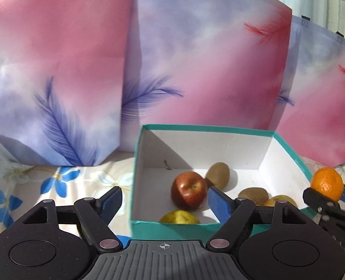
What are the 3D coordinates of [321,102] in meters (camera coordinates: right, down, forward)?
(0.439, -0.114, 0.412)

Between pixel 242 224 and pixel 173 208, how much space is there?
0.845 feet

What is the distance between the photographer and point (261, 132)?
365 mm

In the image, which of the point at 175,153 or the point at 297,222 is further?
the point at 175,153

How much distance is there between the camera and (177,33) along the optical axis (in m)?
0.320

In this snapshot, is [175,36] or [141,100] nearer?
[175,36]

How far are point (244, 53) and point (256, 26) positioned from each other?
71 millimetres

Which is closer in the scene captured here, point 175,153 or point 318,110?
point 175,153

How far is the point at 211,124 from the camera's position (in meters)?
0.412

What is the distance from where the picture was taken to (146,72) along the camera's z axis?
35.5 centimetres

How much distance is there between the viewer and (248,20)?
12.05 inches

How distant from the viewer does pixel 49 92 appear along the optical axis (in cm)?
30.0

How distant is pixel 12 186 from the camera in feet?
0.875

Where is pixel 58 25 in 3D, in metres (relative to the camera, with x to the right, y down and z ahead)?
(-0.207, -0.214, 0.250)

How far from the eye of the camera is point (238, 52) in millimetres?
343

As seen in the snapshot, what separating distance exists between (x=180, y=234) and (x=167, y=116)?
0.864ft

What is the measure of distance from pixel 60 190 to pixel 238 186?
1.196 ft
